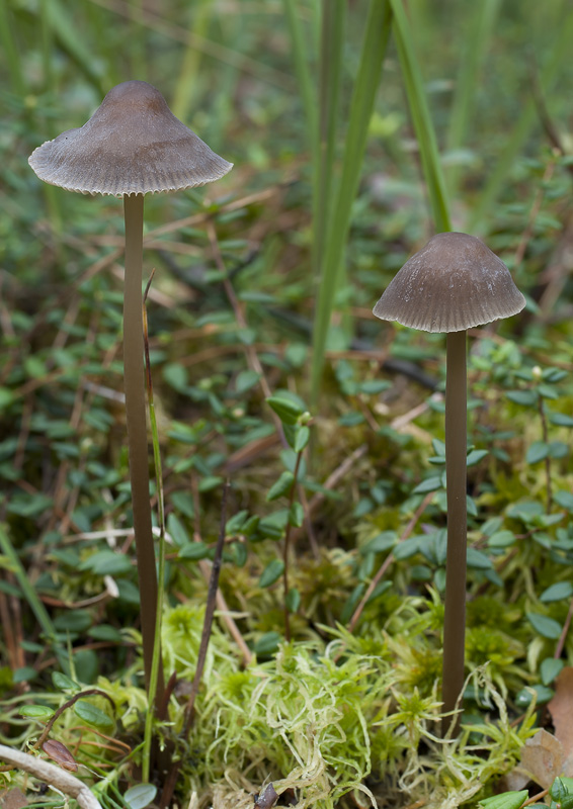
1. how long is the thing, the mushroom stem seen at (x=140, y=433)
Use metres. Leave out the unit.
0.075
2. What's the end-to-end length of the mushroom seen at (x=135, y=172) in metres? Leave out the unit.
0.085
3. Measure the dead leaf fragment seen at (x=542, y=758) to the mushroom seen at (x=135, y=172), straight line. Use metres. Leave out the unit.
0.105
